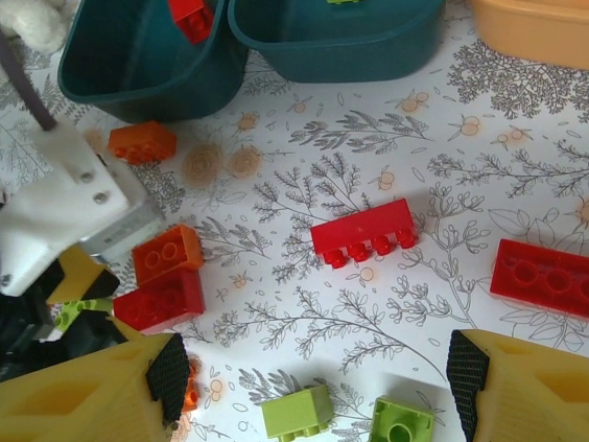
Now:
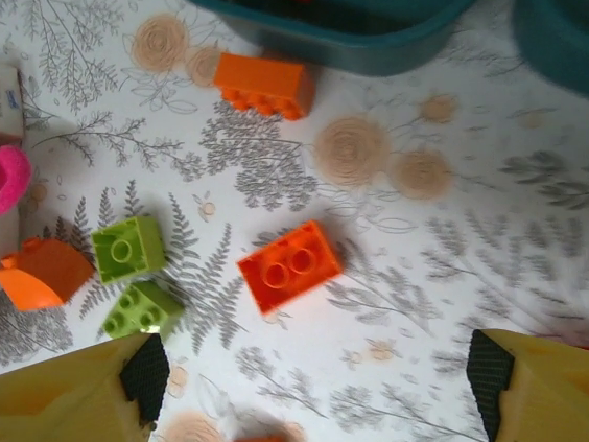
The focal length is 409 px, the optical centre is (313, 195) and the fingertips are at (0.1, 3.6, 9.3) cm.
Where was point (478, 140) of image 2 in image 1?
[273, 130]
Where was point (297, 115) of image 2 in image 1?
[166, 155]
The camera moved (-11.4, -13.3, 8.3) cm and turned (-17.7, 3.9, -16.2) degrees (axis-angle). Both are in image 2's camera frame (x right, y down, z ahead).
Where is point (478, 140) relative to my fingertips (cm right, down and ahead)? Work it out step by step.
Match in image 1: (273, 130)
Lens distortion: small
Without the rotation = (273, 130) rotated by (17.7, -3.9, 16.2) degrees = (280, -25)
Shift in x = 280 - 478 = -198 px
Pixels from centre = 280 - 313 = -33 px
Depth = (focal length * move right - pixels from centre * move ahead) / shift = (409 * (-11.4) - (-33) * 8.3) / (-198) = (-4662.6 - (-273.9)) / (-198) = -4388.7 / (-198) = 22.2 cm
Right of the camera = (x - centre x) * depth / focal length = (478 - 313) * 22.2 / 409 = 9.0 cm
Down from the camera = (y - centre y) * depth / focal length = (140 - 195) * 22.2 / 409 = -3.0 cm
From the fingertips = (right, down, depth) - fingertips = (9.0, -3.0, 22.2) - (0.1, 3.6, 9.3) = (8.9, -6.6, 12.9) cm
Would closing now pinch that exact spot? no
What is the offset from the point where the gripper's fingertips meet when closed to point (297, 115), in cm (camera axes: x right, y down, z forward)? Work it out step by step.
Match in image 1: (166, 155)
Lens distortion: small
Without the rotation = (166, 155) rotated by (17.7, -3.9, 16.2) degrees = (156, -34)
Shift in y = -34 - 115 = -149 px
Pixels from centre = -34 - 195 = -229 px
Depth = (focal length * move down - pixels from centre * move ahead) / shift = (409 * (-13.3) - (-229) * 8.3) / (-149) = (-5439.7 - (-1900.7)) / (-149) = -3539 / (-149) = 23.8 cm
Right of the camera = (x - centre x) * depth / focal length = (297 - 313) * 23.8 / 409 = -0.9 cm
Down from the camera = (y - centre y) * depth / focal length = (115 - 195) * 23.8 / 409 = -4.7 cm
From the fingertips = (right, down, depth) - fingertips = (-0.9, -4.7, 23.8) - (0.1, 3.6, 9.3) = (-1.0, -8.3, 14.5) cm
Would closing now pinch that exact spot? no
